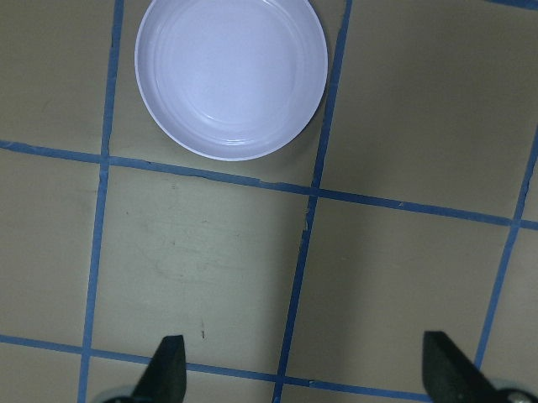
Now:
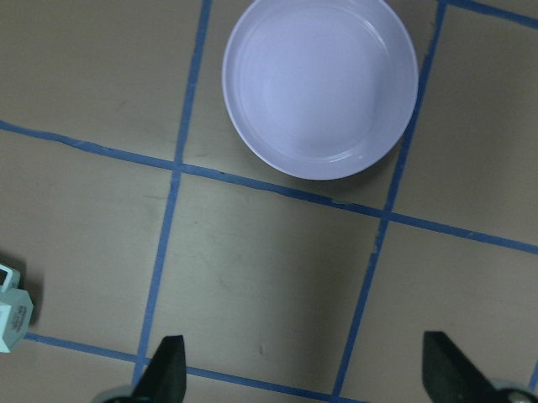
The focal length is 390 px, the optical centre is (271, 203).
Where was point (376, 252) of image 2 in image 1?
[307, 229]
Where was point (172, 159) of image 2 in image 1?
[99, 152]
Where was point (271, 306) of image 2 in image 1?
[210, 290]
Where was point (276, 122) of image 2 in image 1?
[195, 108]
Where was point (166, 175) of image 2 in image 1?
[94, 169]
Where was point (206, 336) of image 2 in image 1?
[149, 324]
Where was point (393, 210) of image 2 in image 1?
[321, 186]
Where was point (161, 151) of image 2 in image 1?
[88, 145]
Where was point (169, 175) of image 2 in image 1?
[97, 168]
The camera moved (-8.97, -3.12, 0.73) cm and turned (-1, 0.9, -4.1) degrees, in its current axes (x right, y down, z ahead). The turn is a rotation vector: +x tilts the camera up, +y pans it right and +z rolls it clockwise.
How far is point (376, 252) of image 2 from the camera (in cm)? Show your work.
Match in image 1: (307, 229)
Lens distortion: small
Without the rotation = (307, 229) rotated by (1, -0.9, 4.1) degrees = (299, 224)
Disparity in x = 299 - 376 = -77 px
Pixels from centre = 299 - 271 = 28 px
Depth = (focal length × move right - pixels from centre × move ahead) / disparity = (390 × (-8.97) - 28 × 0.73) / (-77) = (-3498.3 - 20.44) / (-77) = -3518.74 / (-77) = 45.7 cm
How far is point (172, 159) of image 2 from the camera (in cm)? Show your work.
Match in image 1: (99, 152)
Lens distortion: small
Without the rotation = (99, 152) rotated by (1, -0.9, 4.1) degrees = (96, 132)
Disparity in x = 96 - 172 = -76 px
Pixels from centre = 96 - 271 = -175 px
Depth = (focal length × move right - pixels from centre × move ahead) / disparity = (390 × (-8.97) - (-175) × 0.73) / (-76) = (-3498.3 - (-127.75)) / (-76) = -3370.55 / (-76) = 44.3 cm
